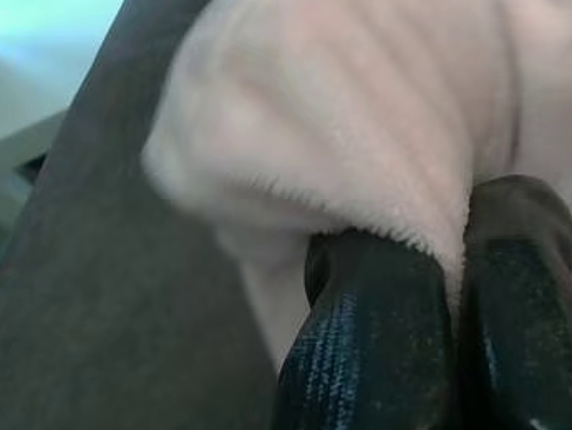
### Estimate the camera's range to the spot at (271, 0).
8.8 cm

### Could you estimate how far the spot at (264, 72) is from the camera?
8.3 cm

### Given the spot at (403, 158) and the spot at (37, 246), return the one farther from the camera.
The spot at (37, 246)

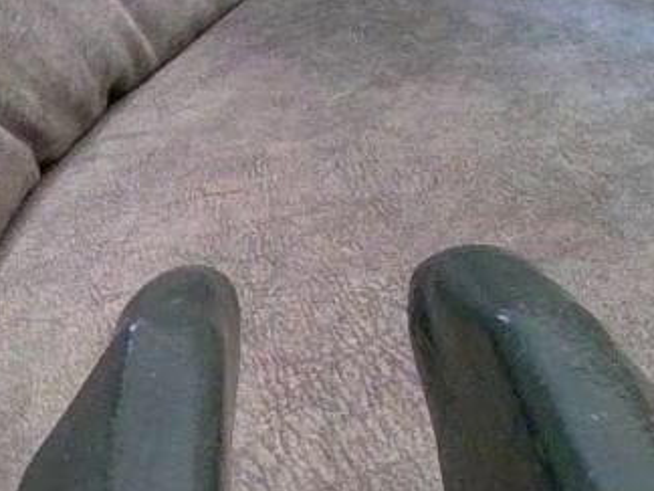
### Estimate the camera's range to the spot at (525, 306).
7.9 cm

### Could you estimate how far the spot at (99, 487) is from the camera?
5.7 cm

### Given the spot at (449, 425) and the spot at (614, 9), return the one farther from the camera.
The spot at (614, 9)

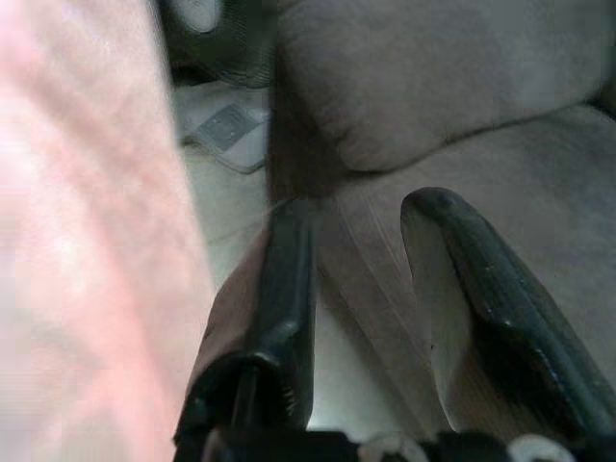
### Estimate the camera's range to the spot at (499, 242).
7.1 cm

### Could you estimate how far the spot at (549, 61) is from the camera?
56.7 cm

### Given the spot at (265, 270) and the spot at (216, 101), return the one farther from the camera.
The spot at (216, 101)

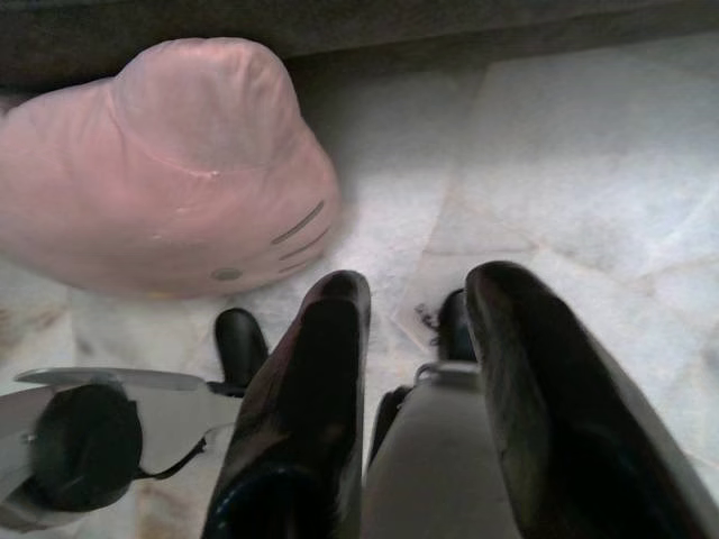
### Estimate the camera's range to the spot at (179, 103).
33.3 cm

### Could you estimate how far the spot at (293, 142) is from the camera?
42.1 cm

